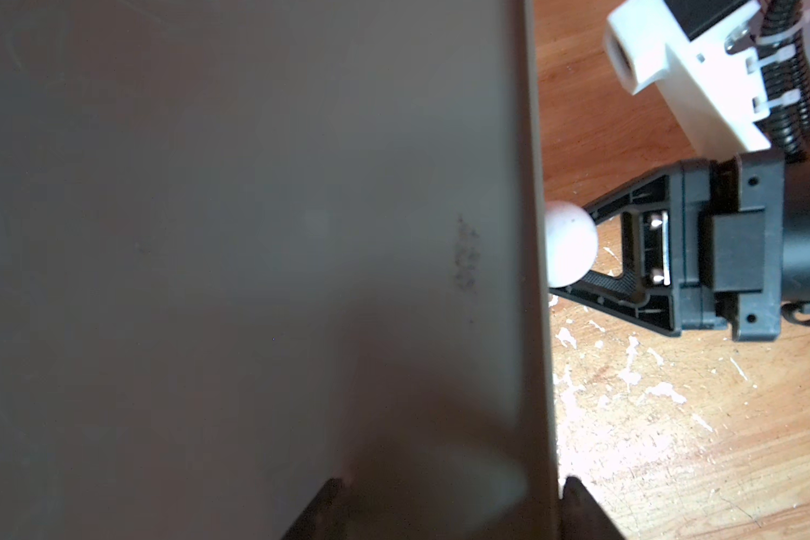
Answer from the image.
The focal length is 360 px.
- Is the gripper going to be short of the metal tray at (234, 297) even after moving 0.061m in the direction it points? Reply YES or NO.
- NO
- Vertical offset of the metal tray at (234, 297) w.r.t. gripper axis, tool frame.
- Up 0.040m
- With respect to the gripper, is the metal tray at (234, 297) located on the left or on the right?
- Left
